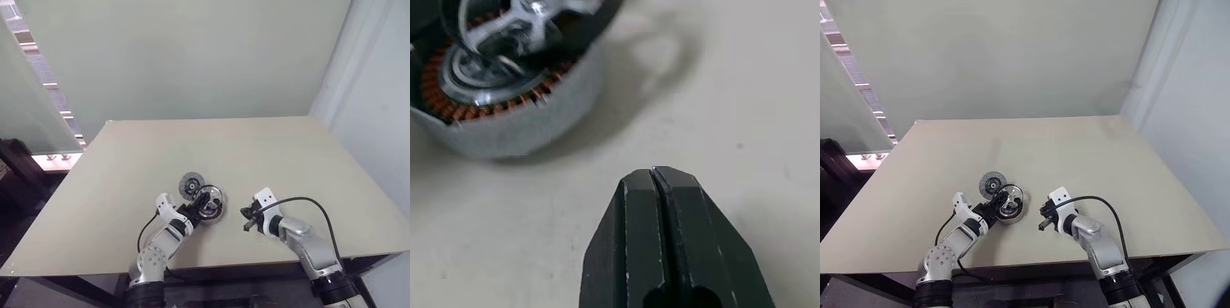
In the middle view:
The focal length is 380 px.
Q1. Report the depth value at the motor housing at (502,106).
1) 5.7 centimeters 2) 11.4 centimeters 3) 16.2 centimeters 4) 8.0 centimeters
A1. 3) 16.2 centimeters

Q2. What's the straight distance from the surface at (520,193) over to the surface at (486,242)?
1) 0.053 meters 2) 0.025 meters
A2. 2) 0.025 meters

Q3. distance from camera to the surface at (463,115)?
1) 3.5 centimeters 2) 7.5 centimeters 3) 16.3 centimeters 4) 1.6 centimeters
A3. 3) 16.3 centimeters

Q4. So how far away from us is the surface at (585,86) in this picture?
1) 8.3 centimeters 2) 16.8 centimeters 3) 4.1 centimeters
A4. 2) 16.8 centimeters

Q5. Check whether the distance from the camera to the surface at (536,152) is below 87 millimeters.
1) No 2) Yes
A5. 1) No

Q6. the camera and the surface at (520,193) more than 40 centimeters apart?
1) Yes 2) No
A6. 2) No

